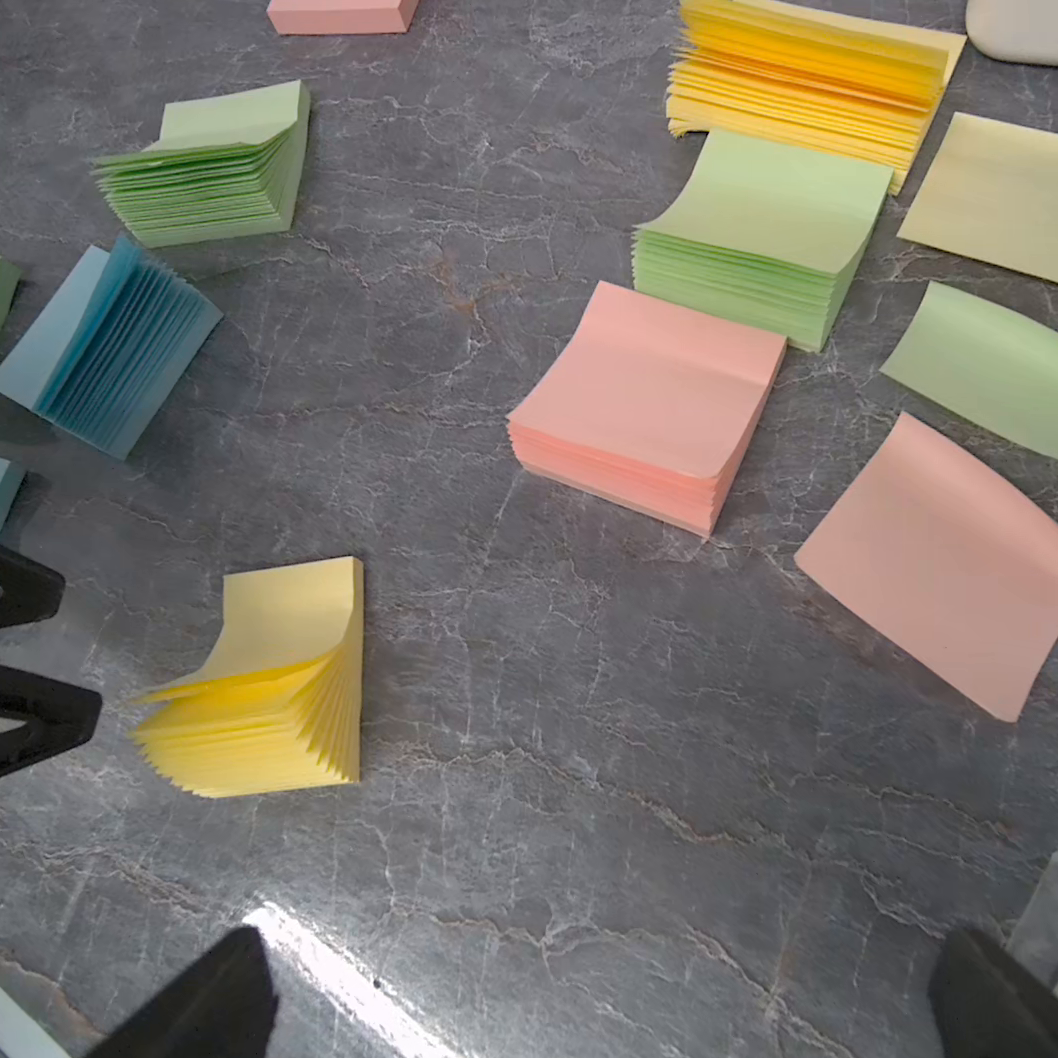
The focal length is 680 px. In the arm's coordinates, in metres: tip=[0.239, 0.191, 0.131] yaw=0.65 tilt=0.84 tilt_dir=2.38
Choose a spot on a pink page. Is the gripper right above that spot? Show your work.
Pink page: pixel (945, 560)
Going straight down, the gripper lands at: (672, 909)
Offset right in the image ≈ 0.091 m
Offset up in the image ≈ 0.099 m
Image right, in the arm's axes = (cos(yaw), sin(yaw)) = (cos(0.65), sin(0.65)) = (0.796, 0.605)
Image up, in the arm's axes = (-sin(yaw), cos(yaw)) = (-0.605, 0.796)
Move = offset right × image right + offset up × image up = 0.091 × (0.796, 0.605) + 0.099 × (-0.605, 0.796) = (0.013, 0.134) m
Goal = tip + move = (0.239, 0.191) + (0.013, 0.134) = (0.252, 0.325) m
Distance to move = √(0.013² + 0.134²) = 0.135 m
Lined up (within 0.02 m)? 0.135 ≥ 0.02, so no
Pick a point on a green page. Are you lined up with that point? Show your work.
Green page: pixel (992, 364)
Going straight down, the gripper lands at: (672, 909)
Offset right in the image ≈ 0.118 m
Offset up in the image ≈ 0.168 m
Image right, in the arm's axes = (cos(yaw), sin(yaw)) = (cos(0.65), sin(0.65)) = (0.796, 0.605)
Image up, in the arm's axes = (-sin(yaw), cos(yaw)) = (-0.605, 0.796)
Move = offset right × image right + offset up × image up = 0.118 × (0.796, 0.605) + 0.168 × (-0.605, 0.796) = (-0.008, 0.205) m
Goal = tip + move = (0.239, 0.191) + (-0.008, 0.205) = (0.231, 0.396) m
Distance to move = √((-0.008)² + 0.205²) = 0.205 m
Lined up (within 0.02 m)? 0.205 ≥ 0.02, so no
